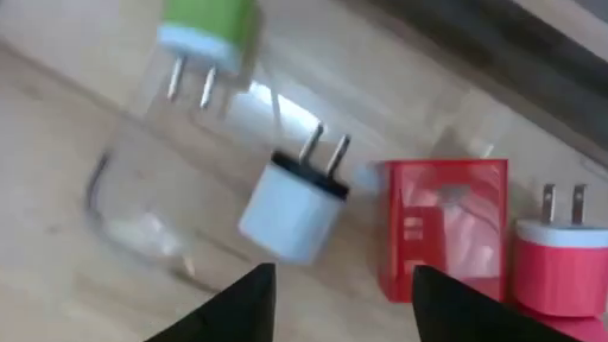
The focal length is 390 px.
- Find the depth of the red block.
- 14.4 cm
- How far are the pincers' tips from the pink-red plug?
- 9.3 cm
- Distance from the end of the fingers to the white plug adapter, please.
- 3.8 cm
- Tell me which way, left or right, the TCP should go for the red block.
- right
